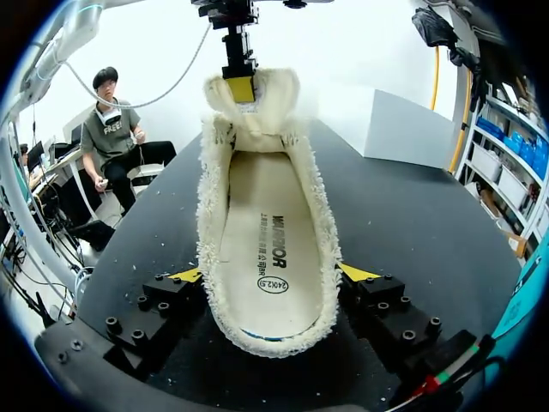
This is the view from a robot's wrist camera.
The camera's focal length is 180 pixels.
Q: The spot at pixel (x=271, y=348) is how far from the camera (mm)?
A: 61 millimeters
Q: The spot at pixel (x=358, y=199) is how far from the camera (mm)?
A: 211 millimeters
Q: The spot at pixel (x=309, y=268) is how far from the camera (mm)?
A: 103 millimeters
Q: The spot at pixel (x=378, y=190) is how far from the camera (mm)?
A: 230 millimeters
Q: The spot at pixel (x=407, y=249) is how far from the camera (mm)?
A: 145 millimeters
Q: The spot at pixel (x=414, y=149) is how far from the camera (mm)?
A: 311 millimeters
